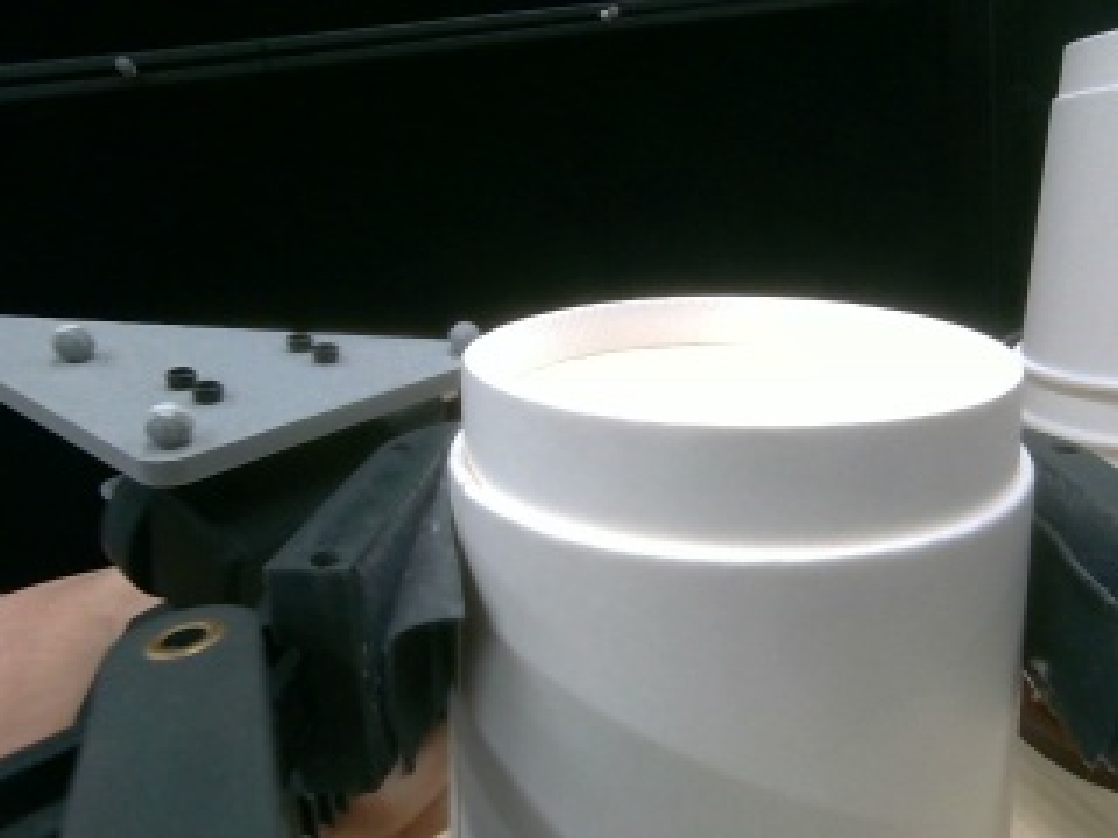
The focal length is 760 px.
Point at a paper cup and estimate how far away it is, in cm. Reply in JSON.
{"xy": [742, 668], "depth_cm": 6.4}
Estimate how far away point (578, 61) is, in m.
1.139
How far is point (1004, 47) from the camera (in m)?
1.428
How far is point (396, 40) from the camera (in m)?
1.026
